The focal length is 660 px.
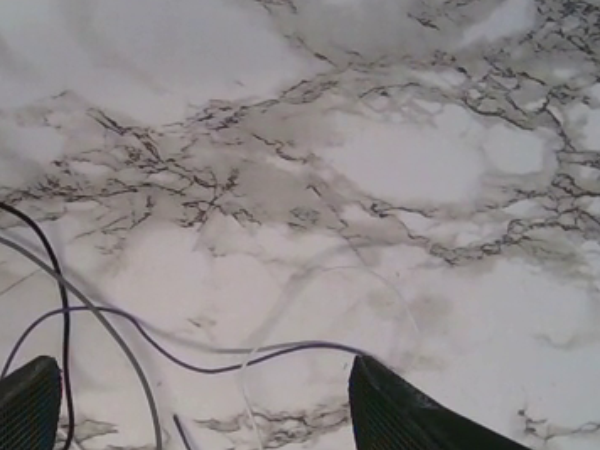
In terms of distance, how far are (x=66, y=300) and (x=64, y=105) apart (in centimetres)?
9.5

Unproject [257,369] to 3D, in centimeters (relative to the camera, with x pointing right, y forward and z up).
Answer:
(-2.1, 32.4, -7.2)

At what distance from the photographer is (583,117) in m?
0.357

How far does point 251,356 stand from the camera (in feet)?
1.064

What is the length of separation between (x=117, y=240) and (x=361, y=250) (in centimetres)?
12.1

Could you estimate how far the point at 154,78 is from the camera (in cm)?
32.4

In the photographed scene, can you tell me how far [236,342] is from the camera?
323 millimetres

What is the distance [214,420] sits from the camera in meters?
0.320

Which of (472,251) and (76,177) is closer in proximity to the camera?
(76,177)

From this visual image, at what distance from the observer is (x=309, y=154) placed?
0.334 m

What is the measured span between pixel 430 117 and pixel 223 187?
4.28 inches

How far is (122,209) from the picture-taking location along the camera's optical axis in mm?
318

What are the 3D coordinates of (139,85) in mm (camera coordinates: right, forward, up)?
(-79, 323, 68)

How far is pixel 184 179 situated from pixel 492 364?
18.1 centimetres

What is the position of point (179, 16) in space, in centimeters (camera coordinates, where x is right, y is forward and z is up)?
(-5.9, 32.8, 10.1)

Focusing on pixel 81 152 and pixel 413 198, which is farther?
pixel 413 198

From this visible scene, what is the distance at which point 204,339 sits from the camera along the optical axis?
32.1 centimetres

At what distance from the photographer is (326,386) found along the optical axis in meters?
0.329

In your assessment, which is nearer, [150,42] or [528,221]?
[150,42]

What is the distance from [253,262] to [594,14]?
210mm

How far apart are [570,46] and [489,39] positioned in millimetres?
41
